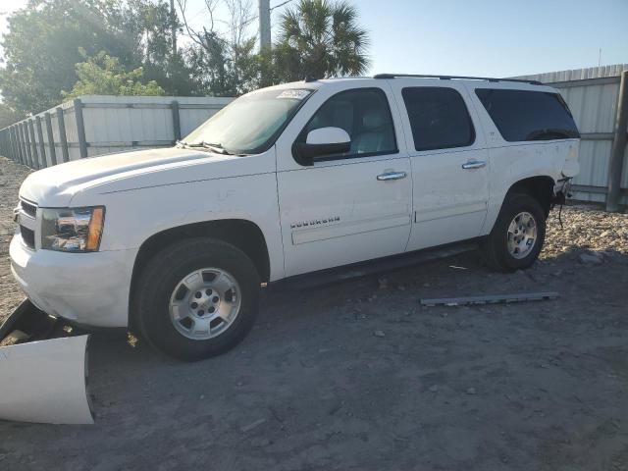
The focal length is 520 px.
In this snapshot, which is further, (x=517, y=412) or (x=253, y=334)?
(x=253, y=334)

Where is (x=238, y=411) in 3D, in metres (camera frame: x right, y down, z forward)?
(-0.46, 1.07, 3.19)

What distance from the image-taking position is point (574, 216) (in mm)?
9000

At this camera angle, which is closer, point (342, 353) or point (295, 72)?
point (342, 353)

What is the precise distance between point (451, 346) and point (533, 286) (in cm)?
189

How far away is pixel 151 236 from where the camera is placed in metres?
3.48

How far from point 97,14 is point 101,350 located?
39159 mm

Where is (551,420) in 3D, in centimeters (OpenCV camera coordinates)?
(137, 106, 301)

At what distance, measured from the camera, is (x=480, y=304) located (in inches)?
195

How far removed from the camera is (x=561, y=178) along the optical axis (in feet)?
19.5

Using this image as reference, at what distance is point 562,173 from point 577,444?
12.7 ft

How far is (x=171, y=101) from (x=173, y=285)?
10.5 metres

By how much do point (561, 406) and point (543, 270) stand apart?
3.05m

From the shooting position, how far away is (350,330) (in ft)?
14.4

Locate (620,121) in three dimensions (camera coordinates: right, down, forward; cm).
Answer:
(531, -198, 906)

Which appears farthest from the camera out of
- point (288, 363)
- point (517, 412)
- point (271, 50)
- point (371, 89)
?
point (271, 50)

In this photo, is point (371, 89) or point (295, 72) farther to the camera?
point (295, 72)

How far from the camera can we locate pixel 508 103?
5.53 m

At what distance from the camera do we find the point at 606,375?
11.7 ft

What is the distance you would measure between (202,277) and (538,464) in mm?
2357

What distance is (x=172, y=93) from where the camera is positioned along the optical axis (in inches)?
1106

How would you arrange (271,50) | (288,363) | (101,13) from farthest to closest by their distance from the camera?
(101,13) → (271,50) → (288,363)

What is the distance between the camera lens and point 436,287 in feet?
18.0
